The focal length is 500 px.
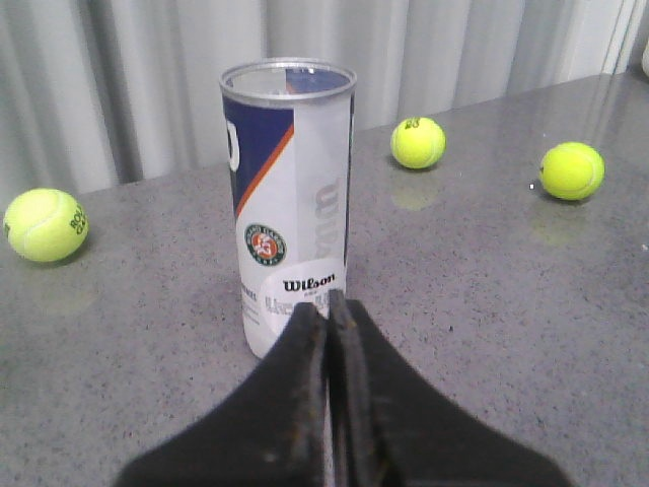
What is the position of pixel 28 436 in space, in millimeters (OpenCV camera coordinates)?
(-186, 135, 314)

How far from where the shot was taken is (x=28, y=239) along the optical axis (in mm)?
432

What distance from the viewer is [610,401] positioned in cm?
33.6

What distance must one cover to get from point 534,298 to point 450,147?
12.56 inches

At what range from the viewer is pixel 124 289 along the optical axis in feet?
1.43

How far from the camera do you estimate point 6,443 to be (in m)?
0.31

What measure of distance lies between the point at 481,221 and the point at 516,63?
563 millimetres

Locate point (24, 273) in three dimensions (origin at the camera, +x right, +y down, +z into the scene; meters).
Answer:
(-0.272, 0.048, 0.454)

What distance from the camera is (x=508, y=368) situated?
1.179 feet

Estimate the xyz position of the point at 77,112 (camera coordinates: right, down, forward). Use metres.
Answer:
(-0.275, -0.120, 0.555)

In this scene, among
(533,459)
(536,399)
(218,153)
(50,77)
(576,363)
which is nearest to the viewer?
(533,459)

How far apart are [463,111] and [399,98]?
10.9 centimetres

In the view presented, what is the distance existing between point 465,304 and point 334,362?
0.33 meters

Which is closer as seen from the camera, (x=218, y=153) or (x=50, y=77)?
(x=50, y=77)

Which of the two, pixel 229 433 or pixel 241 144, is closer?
pixel 229 433

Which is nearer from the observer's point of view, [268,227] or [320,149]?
[320,149]

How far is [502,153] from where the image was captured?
678 mm

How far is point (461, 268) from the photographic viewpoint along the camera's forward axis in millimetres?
459

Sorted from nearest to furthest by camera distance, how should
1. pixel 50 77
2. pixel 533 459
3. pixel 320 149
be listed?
pixel 533 459 → pixel 320 149 → pixel 50 77

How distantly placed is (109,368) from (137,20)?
0.37 m

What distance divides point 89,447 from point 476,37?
0.82 metres

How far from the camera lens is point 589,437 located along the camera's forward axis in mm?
313

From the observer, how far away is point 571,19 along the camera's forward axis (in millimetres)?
960
